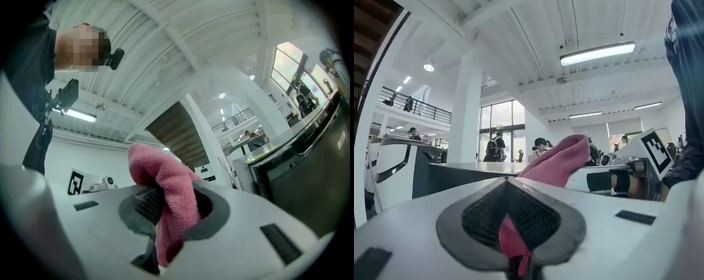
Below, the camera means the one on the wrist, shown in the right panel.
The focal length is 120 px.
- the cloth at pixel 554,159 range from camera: 145 millimeters
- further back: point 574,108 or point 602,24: Point 574,108
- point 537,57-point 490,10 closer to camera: Point 490,10
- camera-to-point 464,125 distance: 1119 millimeters
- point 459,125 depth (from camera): 1142 millimeters
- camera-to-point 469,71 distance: 1192 millimeters
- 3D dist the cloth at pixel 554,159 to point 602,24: 2177 millimeters
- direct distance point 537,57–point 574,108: 2734 millimeters
